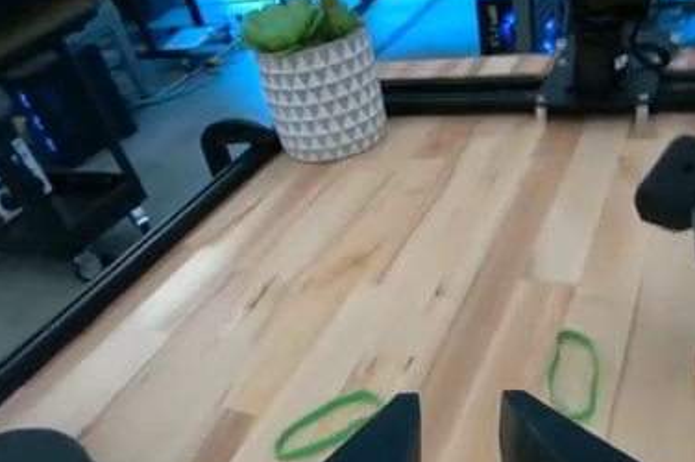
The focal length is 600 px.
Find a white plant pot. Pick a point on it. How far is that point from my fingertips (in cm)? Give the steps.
Where the fingertips would meet: pixel (465, 419), depth: about 11.0 cm
White plant pot: pixel (322, 87), depth: about 64.6 cm
Forward = object depth - fingertip depth = 64.6 - 11.0 = 53.6 cm
Right of the fingertips: about -10.5 cm
Down from the fingertips: about -26.5 cm
Straight-line distance = sqrt(forward^2 + right^2 + down^2) = sqrt(53.6^2 + (-10.5)^2 + (-26.5)^2) = 60.7 cm
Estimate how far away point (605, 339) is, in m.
0.406
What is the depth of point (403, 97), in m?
0.775
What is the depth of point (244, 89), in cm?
357.8
